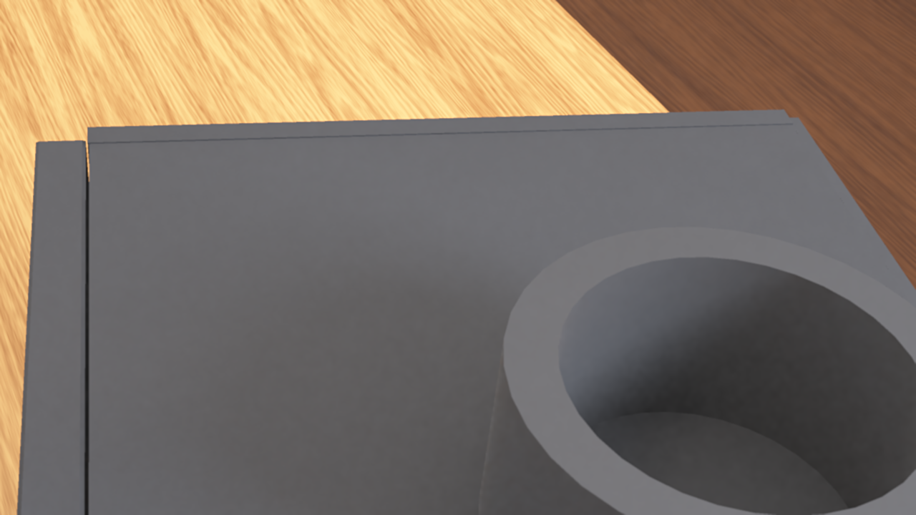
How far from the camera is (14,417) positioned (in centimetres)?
54.8

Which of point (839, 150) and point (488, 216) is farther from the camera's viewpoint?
point (839, 150)

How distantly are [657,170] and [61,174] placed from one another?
173 mm

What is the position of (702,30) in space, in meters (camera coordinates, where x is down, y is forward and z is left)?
(-0.404, 2.584, -0.435)

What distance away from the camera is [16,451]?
1.754 feet

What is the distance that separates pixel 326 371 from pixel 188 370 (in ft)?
0.108

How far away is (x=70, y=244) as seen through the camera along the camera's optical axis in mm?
381

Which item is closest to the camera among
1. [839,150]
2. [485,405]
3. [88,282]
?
[485,405]

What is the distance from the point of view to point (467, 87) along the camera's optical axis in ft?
2.516

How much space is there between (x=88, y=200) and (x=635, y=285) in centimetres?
17.6

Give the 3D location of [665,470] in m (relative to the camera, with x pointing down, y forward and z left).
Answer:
(0.049, 0.337, -0.048)

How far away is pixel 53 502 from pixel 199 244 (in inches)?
3.73

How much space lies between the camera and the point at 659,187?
1.407 ft

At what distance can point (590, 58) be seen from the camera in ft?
2.638

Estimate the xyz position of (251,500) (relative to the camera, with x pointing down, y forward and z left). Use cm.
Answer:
(5.3, 31.8, 4.5)

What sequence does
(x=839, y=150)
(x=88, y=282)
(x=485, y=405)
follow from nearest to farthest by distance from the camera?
(x=485, y=405)
(x=88, y=282)
(x=839, y=150)

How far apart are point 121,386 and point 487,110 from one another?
0.433 m

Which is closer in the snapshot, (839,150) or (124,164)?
(124,164)

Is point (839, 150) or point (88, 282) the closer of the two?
point (88, 282)

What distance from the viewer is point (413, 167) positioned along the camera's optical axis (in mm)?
425

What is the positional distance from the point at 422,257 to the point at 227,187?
6.1 centimetres

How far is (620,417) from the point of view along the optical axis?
1.148 feet

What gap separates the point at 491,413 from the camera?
0.347m
